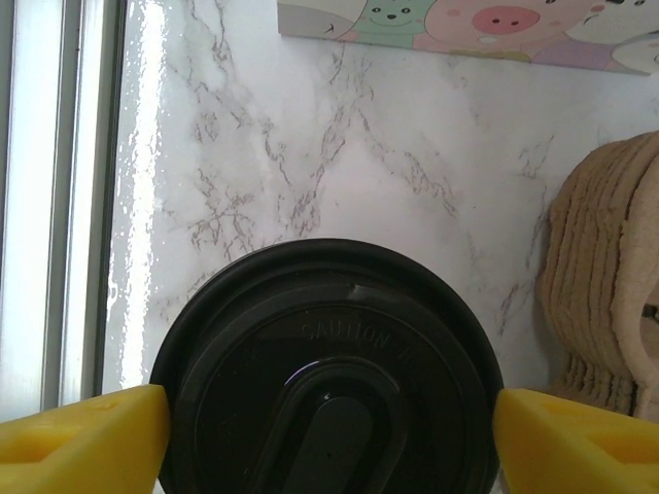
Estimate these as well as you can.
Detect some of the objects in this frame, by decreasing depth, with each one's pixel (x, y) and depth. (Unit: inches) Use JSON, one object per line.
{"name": "cartoon animal box", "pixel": [617, 35], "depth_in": 7.5}
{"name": "brown cardboard cup carrier", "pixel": [598, 284], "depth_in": 5.9}

